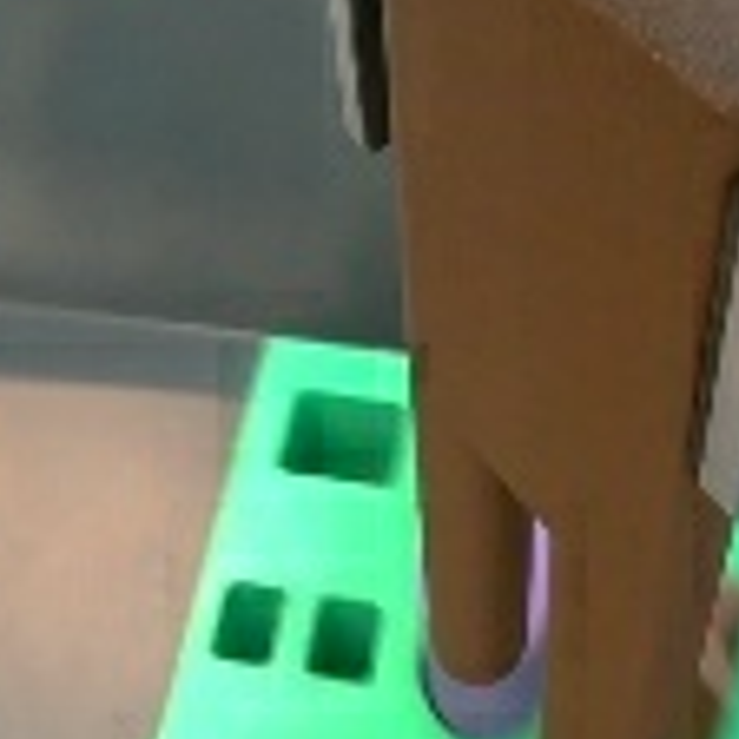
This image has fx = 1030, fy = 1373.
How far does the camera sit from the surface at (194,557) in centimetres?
roughly 49.1 cm
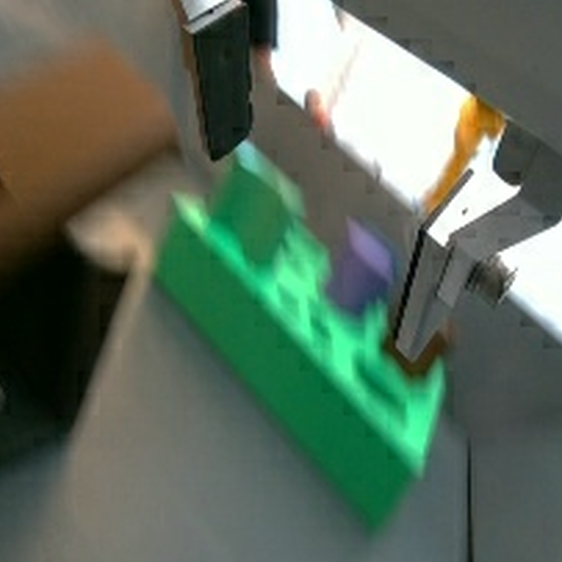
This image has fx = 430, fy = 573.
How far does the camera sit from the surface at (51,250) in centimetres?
roughly 18.8 cm
